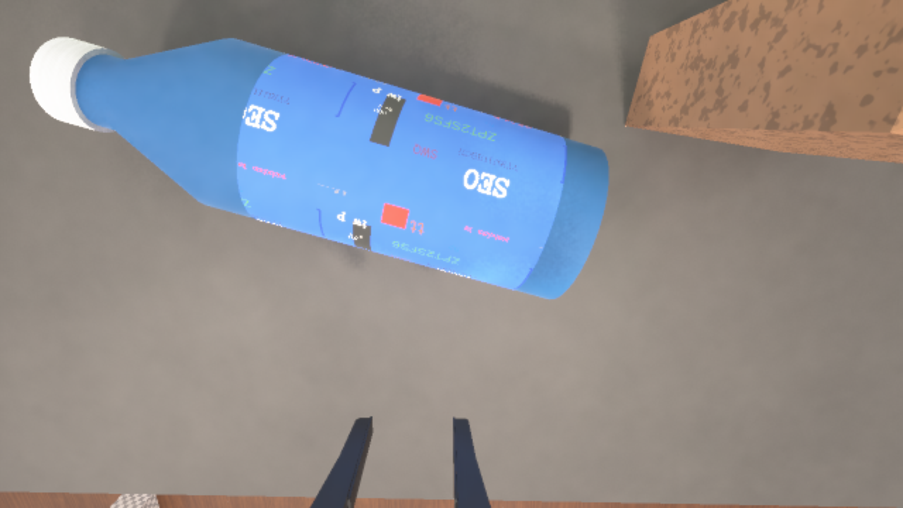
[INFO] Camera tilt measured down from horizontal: 71°
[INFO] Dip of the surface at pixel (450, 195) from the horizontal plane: 7°
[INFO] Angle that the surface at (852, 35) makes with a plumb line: 0°
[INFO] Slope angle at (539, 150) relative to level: 52°
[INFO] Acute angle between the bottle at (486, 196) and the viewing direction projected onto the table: 79°
